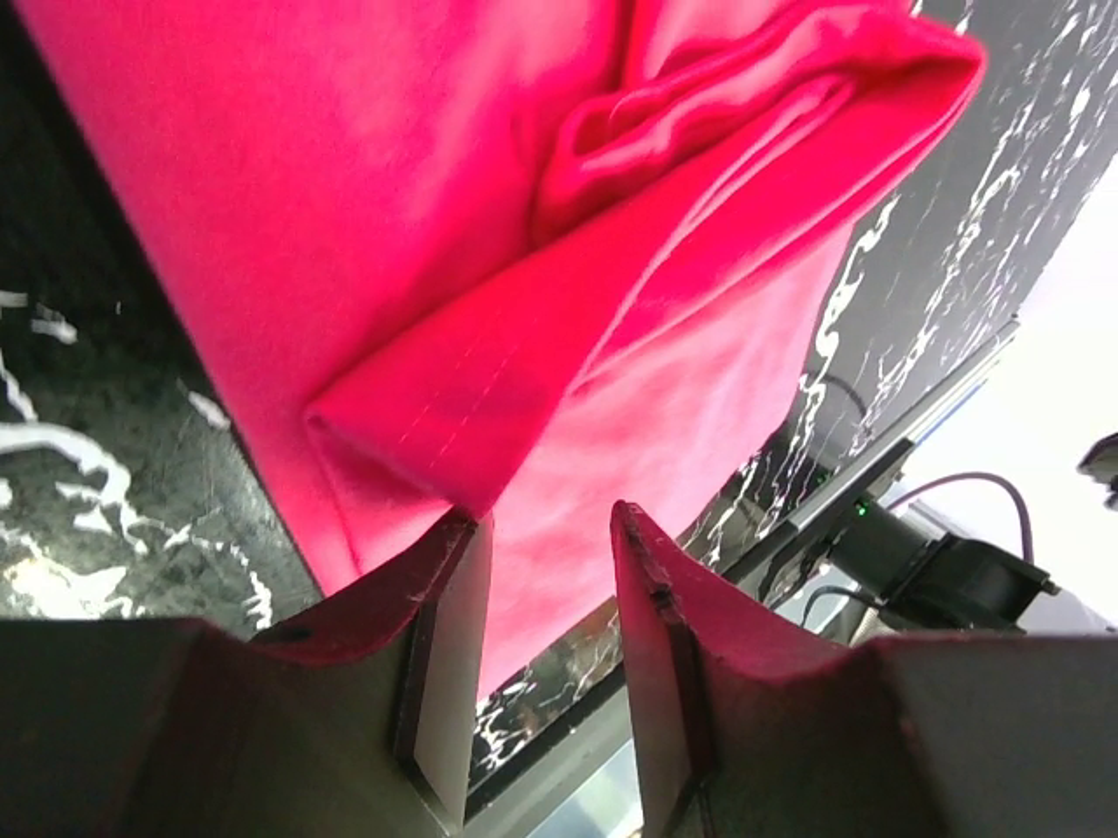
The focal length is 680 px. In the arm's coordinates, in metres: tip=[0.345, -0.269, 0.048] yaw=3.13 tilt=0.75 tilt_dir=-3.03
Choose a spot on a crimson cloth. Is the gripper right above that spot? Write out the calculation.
Crimson cloth: pixel (491, 254)
Spot straight below the gripper: (453, 425)
Error right in the picture ≈ 0.007 m
Error up in the picture ≈ 0.050 m
Picture right, in the arm's axes = (cos(yaw), sin(yaw)) = (cos(3.13), sin(3.13)) = (-1.000, 0.012)
Picture up, in the arm's axes = (-sin(yaw), cos(yaw)) = (-0.012, -1.000)
Move = error right * picture right + error up * picture up = 0.007 * (-1.000, 0.012) + 0.050 * (-0.012, -1.000) = (-0.008, -0.050) m
Target = tip + move = (0.345, -0.269) + (-0.008, -0.050) = (0.337, -0.319) m
Length of the move = sqrt((-0.008)^2 + (-0.050)^2) = 0.051 m
Lined up (within 0.02 m)? 0.051 >= 0.02, so no
